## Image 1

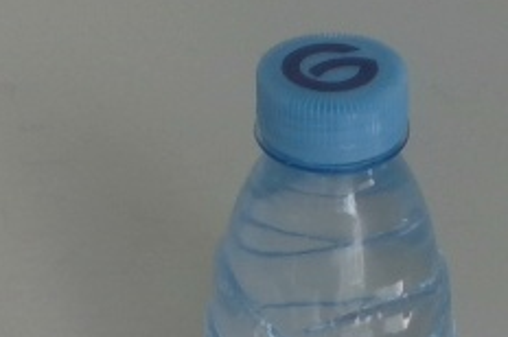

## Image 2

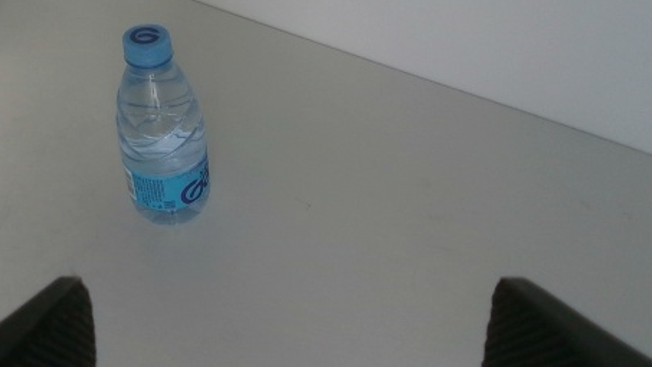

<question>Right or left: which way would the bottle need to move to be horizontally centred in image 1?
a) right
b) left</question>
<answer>b</answer>
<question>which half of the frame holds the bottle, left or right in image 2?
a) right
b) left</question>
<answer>b</answer>
